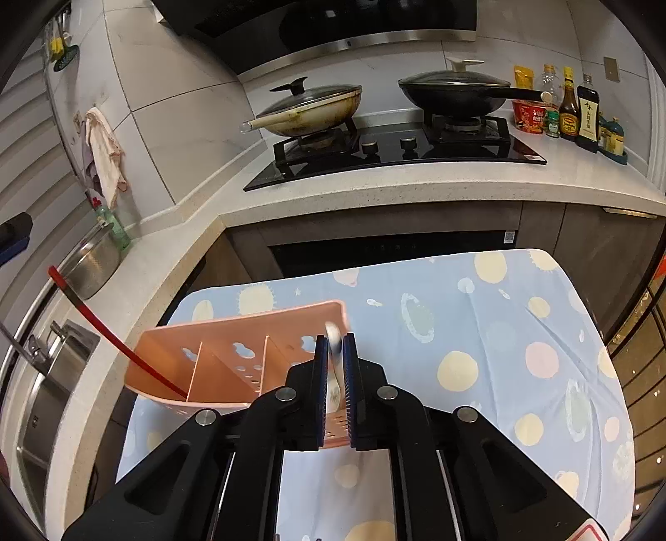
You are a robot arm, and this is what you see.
What is the distance between the camera and pixel (504, 408) in inches? Answer in JSON.

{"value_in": 8}

Which of pixel (221, 387) or pixel (133, 277) is the shorter distance from the camera? Answer in JSON.

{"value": "pixel (221, 387)"}

Need depth of pixel (196, 256) from the camera. (in inches) Answer in JSON.

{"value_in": 19}

Between pixel (282, 277) and pixel (194, 352), which is nearer the lens? Answer in JSON.

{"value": "pixel (194, 352)"}

